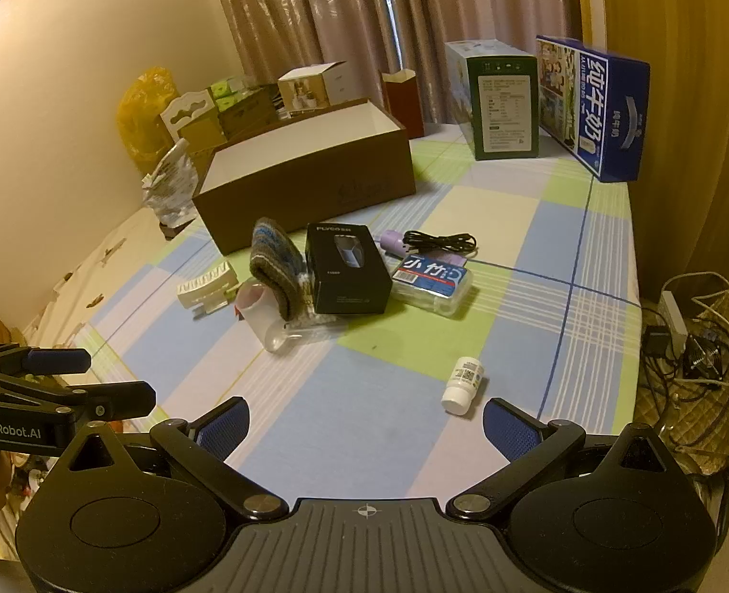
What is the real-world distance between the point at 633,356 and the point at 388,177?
0.427 meters

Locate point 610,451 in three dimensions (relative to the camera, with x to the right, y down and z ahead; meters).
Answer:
(0.057, 0.035, 0.062)

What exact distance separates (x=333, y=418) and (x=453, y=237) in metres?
0.263

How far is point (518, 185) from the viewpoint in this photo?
53.8 cm

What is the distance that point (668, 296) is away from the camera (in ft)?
1.954

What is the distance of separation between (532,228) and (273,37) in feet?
6.444

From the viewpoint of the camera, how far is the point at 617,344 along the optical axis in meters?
0.306

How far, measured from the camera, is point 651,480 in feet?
0.160

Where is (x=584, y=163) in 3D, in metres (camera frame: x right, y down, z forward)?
(0.408, -0.252, 0.542)

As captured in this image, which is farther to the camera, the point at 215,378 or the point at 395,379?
the point at 215,378

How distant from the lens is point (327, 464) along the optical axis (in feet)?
0.953

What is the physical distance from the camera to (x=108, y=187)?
1467 mm

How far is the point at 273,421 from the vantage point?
332 mm

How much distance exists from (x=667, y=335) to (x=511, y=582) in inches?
31.58

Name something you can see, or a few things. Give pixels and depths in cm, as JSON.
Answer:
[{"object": "white bottle", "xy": [463, 383], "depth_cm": 29.3}]

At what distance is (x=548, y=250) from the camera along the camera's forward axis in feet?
1.382

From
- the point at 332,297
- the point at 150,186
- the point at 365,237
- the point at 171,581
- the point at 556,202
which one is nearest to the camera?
the point at 171,581

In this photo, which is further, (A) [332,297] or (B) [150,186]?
(B) [150,186]
